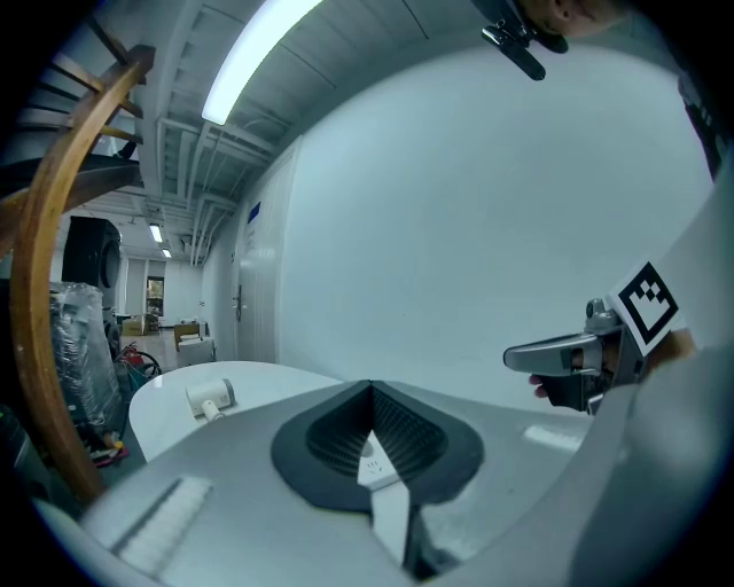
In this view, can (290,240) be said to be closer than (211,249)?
Yes

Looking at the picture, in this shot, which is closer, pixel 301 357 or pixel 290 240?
pixel 301 357

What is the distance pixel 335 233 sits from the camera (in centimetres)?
61.3

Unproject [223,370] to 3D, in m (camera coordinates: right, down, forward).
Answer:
(-0.550, 0.291, 0.508)

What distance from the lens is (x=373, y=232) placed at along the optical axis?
516 millimetres

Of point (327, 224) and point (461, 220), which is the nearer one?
point (461, 220)

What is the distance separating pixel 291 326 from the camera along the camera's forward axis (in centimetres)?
76.1

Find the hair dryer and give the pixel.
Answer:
[209,398]

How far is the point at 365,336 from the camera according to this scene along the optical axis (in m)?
0.519

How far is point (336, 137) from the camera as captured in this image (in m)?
0.659

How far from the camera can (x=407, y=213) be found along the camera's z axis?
0.451m

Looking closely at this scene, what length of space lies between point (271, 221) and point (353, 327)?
924 millimetres

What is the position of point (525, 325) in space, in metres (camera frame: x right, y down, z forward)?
(0.325, 0.065, 0.285)

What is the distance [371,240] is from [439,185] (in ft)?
0.823

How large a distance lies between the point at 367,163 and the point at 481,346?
0.673 meters

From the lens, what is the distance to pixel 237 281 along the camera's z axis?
1.369 metres

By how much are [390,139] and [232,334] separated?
1998 mm

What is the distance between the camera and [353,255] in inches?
21.95
